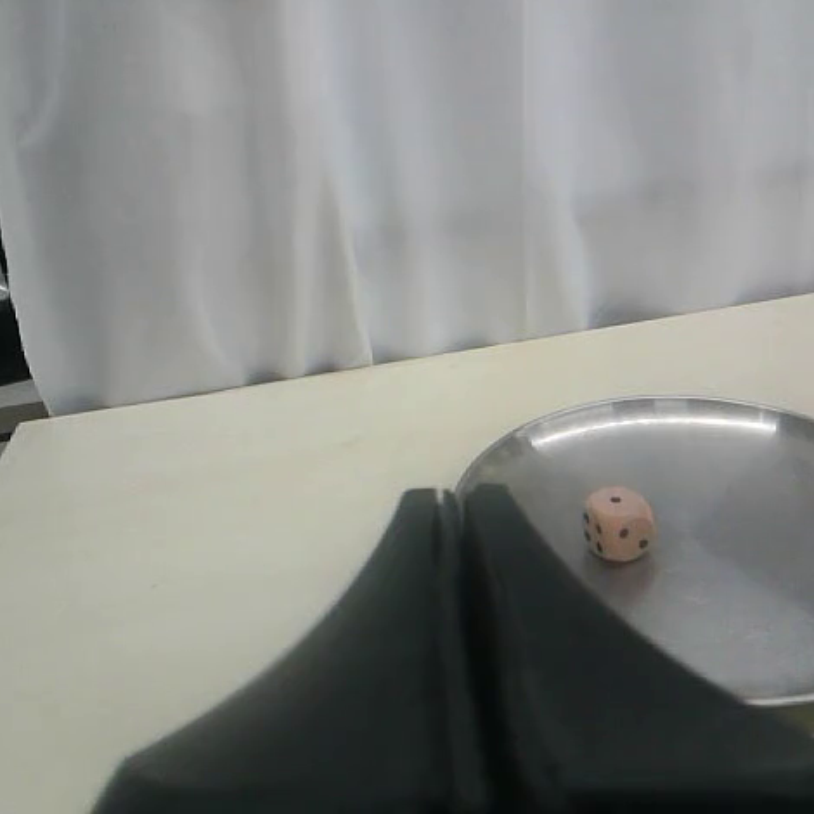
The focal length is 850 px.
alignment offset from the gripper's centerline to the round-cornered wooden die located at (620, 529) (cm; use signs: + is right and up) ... [8, -16]
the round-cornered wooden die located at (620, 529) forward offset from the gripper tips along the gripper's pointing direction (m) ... 0.27
